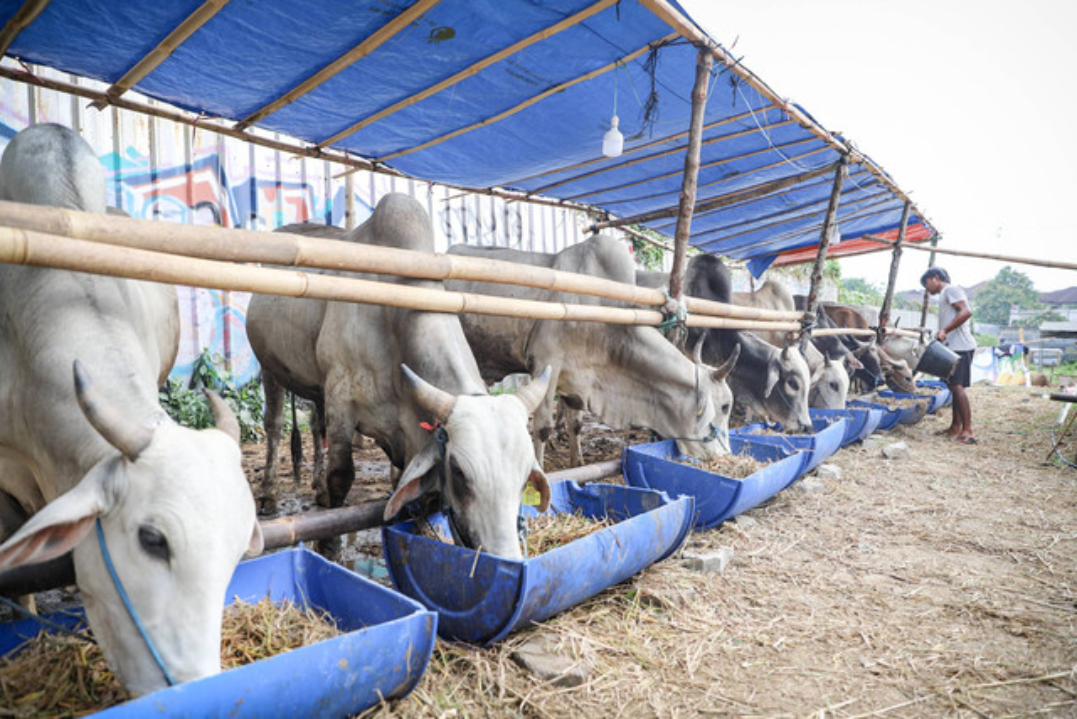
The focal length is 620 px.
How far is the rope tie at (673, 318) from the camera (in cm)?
452.3
